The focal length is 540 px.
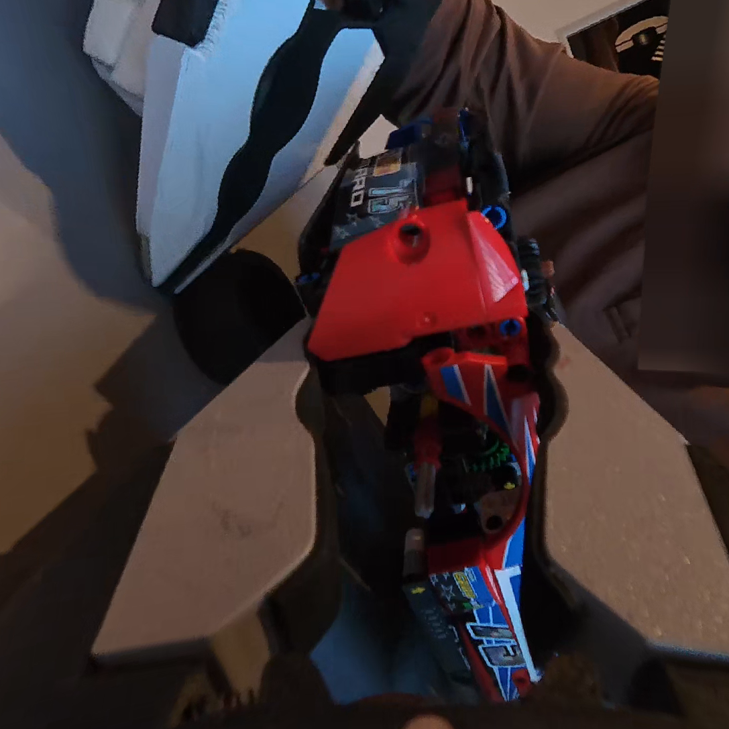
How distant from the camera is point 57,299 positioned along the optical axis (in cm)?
14.0

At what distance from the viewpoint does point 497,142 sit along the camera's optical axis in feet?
1.452

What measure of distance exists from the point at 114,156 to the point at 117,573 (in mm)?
142

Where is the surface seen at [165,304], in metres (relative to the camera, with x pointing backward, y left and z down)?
(-0.173, 0.058, -0.018)

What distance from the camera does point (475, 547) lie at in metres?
0.137

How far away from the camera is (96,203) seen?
0.163m

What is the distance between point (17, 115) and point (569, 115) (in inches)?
15.67

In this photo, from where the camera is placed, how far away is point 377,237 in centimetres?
11.1

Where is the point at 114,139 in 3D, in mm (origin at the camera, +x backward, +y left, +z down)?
(-179, 74, -69)

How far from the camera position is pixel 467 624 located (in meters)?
0.154

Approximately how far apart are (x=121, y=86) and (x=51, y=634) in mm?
147

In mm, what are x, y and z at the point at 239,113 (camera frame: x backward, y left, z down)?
(-149, 31, -66)

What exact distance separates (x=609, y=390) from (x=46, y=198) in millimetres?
142

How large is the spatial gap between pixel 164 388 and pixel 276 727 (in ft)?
0.395

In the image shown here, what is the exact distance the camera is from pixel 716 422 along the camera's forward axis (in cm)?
36.5

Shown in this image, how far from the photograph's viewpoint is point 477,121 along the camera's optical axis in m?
0.142

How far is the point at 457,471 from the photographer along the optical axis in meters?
0.137
